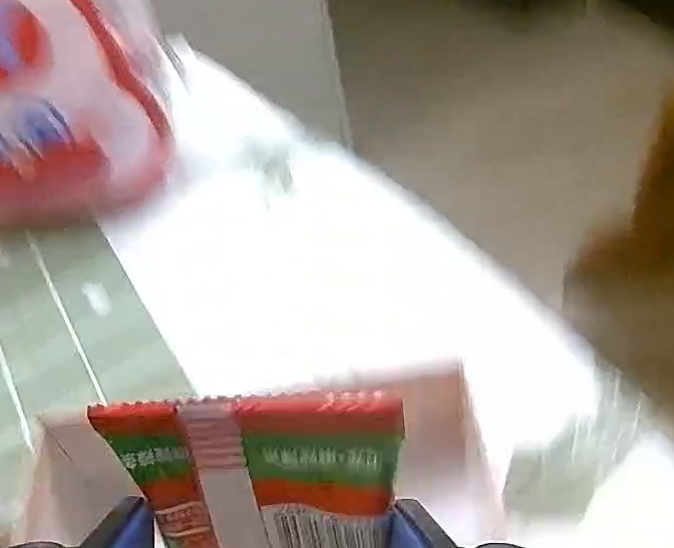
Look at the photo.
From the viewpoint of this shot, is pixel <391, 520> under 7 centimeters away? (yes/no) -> No.
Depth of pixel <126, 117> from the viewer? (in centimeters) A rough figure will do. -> 49 centimeters.
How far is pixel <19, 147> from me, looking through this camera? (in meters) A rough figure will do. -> 0.48 meters.
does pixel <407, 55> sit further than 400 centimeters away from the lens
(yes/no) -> No.
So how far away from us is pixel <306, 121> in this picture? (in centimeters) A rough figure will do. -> 161 centimeters.
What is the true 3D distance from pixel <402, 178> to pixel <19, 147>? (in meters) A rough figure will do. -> 1.36 meters.
